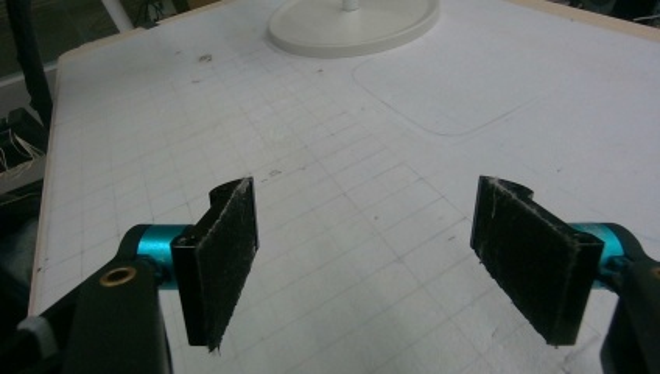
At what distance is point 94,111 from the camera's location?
1.153ft

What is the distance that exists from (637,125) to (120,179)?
0.38m

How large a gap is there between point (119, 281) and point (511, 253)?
87mm

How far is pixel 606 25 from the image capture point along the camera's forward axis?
322mm

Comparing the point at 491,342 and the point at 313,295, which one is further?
the point at 313,295

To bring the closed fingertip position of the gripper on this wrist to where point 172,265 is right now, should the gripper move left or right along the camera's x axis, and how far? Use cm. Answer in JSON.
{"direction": "left", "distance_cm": 4.2}

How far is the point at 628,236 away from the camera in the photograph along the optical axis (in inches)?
2.83

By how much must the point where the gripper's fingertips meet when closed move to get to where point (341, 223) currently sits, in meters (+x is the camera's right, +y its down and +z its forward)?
(-0.002, 0.016, 0.093)

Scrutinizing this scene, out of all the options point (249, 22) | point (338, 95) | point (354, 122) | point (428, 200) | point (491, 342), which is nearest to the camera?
point (491, 342)

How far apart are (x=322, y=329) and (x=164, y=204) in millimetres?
148

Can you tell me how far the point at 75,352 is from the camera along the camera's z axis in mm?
46

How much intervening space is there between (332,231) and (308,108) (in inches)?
5.30

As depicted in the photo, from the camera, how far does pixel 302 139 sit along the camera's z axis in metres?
0.27

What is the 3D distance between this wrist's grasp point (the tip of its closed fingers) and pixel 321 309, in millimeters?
81

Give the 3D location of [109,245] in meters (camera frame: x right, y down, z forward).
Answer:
(-0.144, 0.039, 0.220)

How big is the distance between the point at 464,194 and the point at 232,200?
160mm

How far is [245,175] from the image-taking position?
24.8cm

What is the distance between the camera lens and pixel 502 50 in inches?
12.51

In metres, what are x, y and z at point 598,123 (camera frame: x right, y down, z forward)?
(0.186, -0.043, 0.233)

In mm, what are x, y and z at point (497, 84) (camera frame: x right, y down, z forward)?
(139, -84, 280)

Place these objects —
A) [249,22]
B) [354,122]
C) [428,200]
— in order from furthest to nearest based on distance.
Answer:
[249,22], [354,122], [428,200]

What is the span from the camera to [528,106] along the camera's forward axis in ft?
0.84

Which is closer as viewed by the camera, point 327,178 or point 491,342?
point 491,342

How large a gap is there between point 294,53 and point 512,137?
9.57 inches

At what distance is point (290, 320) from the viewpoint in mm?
168

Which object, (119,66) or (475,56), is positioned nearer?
(475,56)

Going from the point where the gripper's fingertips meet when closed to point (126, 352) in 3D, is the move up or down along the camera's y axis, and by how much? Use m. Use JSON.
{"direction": "down", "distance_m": 0.016}
